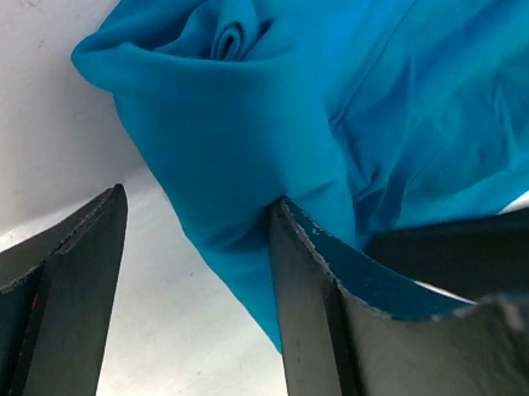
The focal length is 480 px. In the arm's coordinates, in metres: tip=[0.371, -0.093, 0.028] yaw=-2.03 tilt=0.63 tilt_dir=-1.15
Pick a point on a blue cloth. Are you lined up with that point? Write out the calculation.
Blue cloth: at (364, 33)
Going straight down, the gripper lands at: (195, 201)
Gap right in the image ≈ 0.073 m
Gap up in the image ≈ 0.045 m
Image right, in the arm's axes = (cos(yaw), sin(yaw)) = (cos(-2.03), sin(-2.03)) = (-0.443, -0.896)
Image up, in the arm's axes = (-sin(yaw), cos(yaw)) = (0.896, -0.443)
Move = gap right × image right + gap up × image up = 0.073 × (-0.443, -0.896) + 0.045 × (0.896, -0.443) = (0.008, -0.085) m
Target = tip + move = (0.371, -0.093) + (0.008, -0.085) = (0.379, -0.178) m
Length of the move = √(0.008² + (-0.085)²) = 0.085 m
Lined up (within 0.02 m)? 0.085 ≥ 0.02, so no
